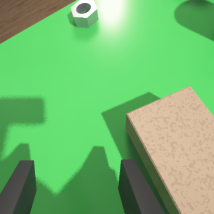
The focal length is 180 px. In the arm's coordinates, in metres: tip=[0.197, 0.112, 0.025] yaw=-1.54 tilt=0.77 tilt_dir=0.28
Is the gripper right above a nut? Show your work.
Nut: at (87, 17)
Going straight down, the gripper lands at: (88, 176)
Gap right in the picture ≈ 0.004 m
Gap up in the picture ≈ 0.151 m
Picture right, in the arm's axes = (cos(yaw), sin(yaw)) = (cos(-1.54), sin(-1.54)) = (0.031, -1.000)
Picture up, in the arm's axes = (-sin(yaw), cos(yaw)) = (1.000, 0.031)
Move = gap right × picture right + gap up × picture up = 0.004 × (0.031, -1.000) + 0.151 × (1.000, 0.031) = (0.151, 0.001) m
Target = tip + move = (0.197, 0.112) + (0.151, 0.001) = (0.348, 0.113) m
Length of the move = √(0.151² + 0.001²) = 0.151 m
Lined up (within 0.02 m)? 0.151 ≥ 0.02, so no
